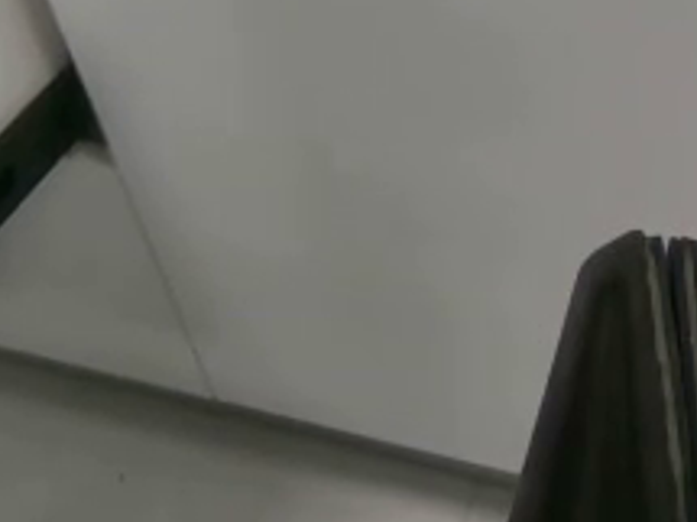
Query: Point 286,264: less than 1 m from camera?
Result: yes
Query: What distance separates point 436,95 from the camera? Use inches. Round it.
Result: 19 in
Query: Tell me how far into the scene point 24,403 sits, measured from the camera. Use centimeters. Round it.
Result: 93 cm
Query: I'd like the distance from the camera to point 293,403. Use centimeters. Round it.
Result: 75 cm
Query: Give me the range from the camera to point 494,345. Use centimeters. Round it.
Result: 62 cm
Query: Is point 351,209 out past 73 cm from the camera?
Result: no
